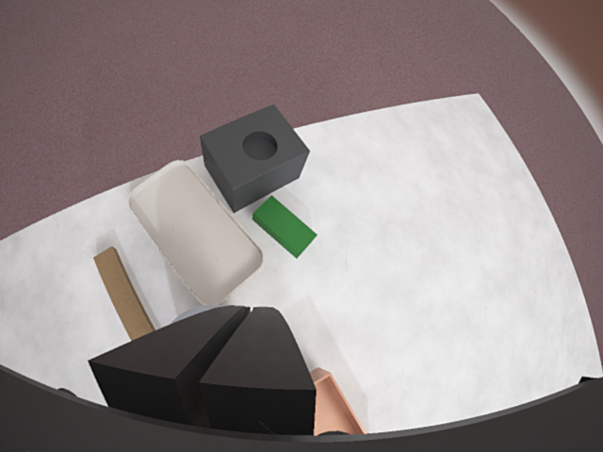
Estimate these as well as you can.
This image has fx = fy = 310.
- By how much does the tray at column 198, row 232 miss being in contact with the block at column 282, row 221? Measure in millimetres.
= 18
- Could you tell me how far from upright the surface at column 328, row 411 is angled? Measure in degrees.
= 90
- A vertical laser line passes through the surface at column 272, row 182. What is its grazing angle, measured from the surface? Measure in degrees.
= 0
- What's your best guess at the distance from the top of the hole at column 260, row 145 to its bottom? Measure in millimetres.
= 15
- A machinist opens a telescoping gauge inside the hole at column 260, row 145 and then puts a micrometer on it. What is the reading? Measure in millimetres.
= 40
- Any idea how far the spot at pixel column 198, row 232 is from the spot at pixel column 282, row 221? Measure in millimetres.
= 103
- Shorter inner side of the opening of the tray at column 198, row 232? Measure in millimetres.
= 92
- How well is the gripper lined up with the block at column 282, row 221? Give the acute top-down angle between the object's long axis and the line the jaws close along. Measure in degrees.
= 39
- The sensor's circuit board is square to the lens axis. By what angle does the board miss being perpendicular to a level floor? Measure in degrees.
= 68
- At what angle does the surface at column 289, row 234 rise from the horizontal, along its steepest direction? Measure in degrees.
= 0
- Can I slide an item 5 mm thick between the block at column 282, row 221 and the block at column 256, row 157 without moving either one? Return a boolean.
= true
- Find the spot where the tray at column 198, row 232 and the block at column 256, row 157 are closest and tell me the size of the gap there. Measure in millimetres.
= 5
